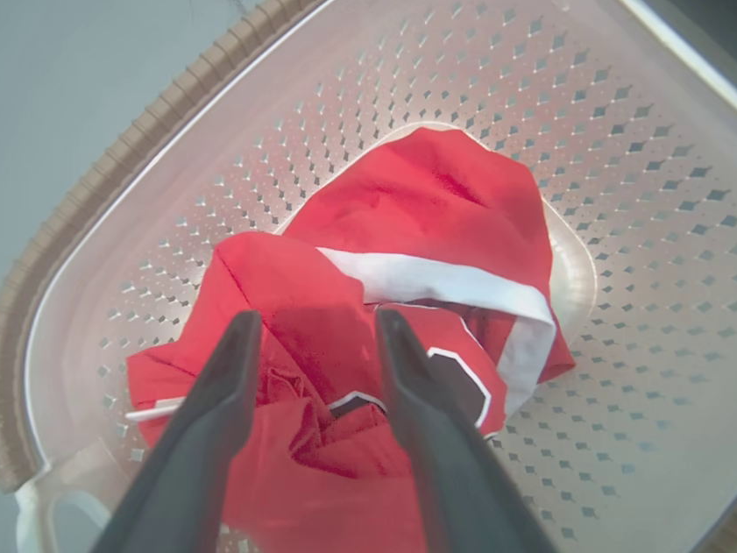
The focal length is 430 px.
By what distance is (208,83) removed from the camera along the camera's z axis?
0.159 metres

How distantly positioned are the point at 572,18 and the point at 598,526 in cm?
21.0

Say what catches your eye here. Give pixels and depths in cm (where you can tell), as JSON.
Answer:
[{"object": "basket", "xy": [234, 185], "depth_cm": 20.8}, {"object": "thin white label", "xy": [152, 414]}]

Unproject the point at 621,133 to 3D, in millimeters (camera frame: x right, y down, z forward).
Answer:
(121, -68, 215)

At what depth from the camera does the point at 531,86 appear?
228mm

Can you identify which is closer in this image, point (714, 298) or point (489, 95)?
point (714, 298)

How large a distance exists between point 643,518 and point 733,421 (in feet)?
0.164

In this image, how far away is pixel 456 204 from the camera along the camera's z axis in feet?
0.705

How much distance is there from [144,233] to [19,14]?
0.927 ft

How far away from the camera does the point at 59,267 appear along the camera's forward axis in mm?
151

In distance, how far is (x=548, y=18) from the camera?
196 mm

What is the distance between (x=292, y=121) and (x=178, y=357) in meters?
0.125

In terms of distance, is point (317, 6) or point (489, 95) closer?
point (317, 6)

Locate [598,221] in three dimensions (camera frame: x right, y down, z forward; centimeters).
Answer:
(13.3, -3.2, 26.0)

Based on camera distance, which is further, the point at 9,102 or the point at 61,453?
the point at 9,102

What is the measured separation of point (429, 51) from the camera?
22.7 centimetres

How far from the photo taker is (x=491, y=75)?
234 mm

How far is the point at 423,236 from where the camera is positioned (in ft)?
0.686
